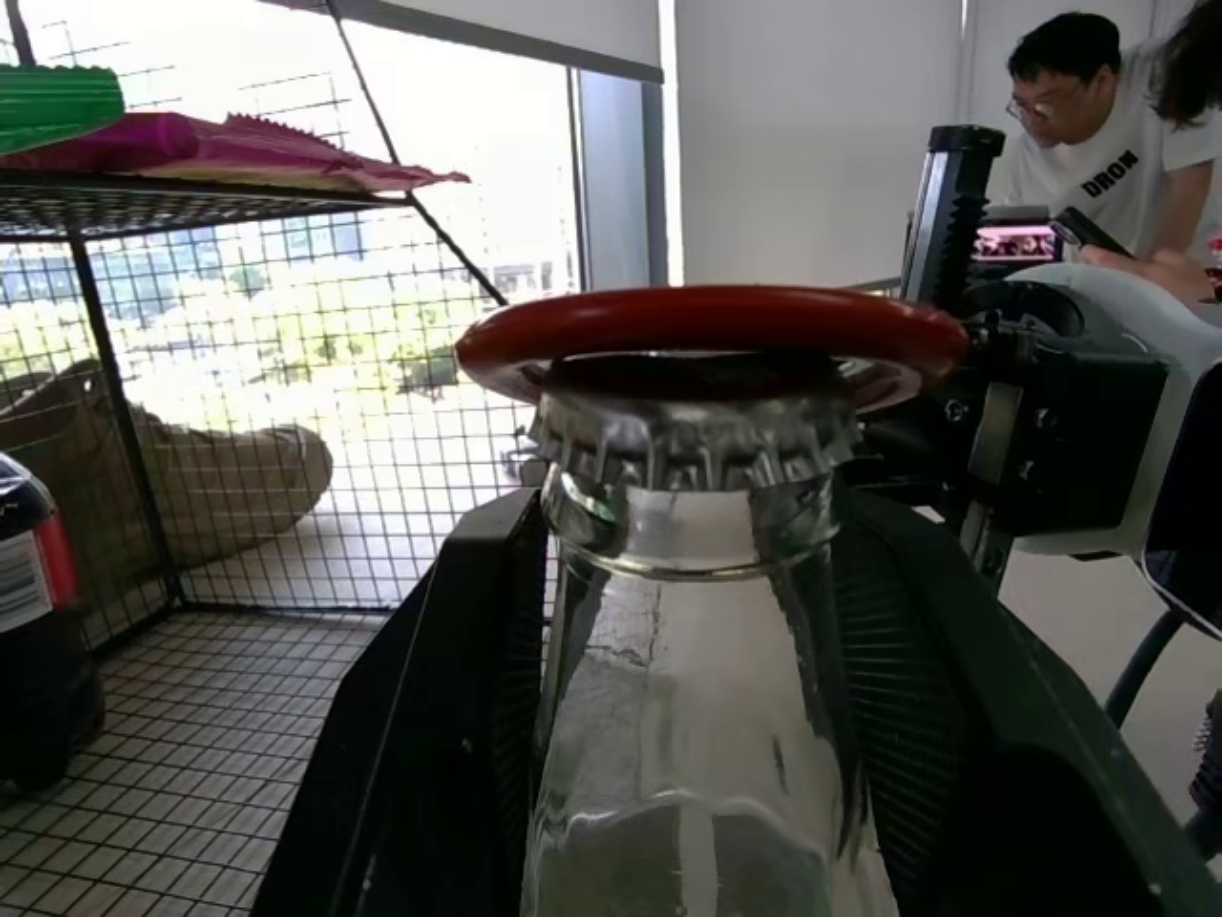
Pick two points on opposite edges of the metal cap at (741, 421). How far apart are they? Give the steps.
Real span: about 3.2 cm
Edges: (533, 425), (854, 420)
Apparent span = sqrt((854 - 533)^2 + (425 - 420)^2) = 321 px
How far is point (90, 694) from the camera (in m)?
0.292
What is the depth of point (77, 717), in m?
0.287
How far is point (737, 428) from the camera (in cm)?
6.8
